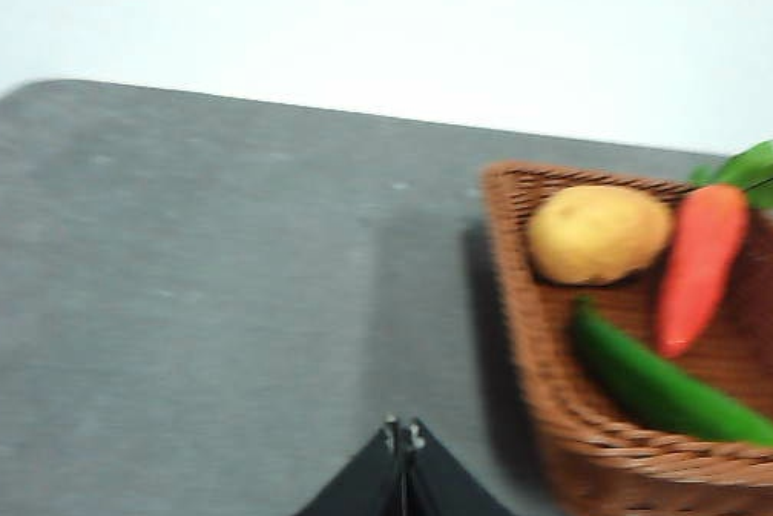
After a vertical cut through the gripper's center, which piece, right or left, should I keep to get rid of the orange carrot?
left
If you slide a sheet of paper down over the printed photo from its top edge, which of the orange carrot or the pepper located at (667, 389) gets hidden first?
the orange carrot
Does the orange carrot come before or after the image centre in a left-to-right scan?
after
